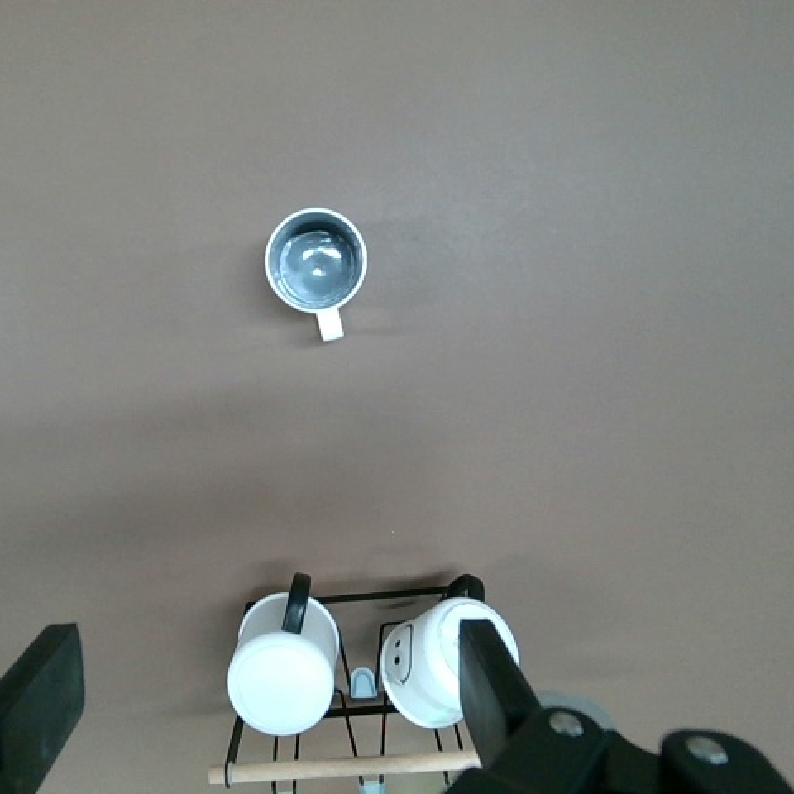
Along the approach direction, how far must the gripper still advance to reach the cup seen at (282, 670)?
12.5 inches
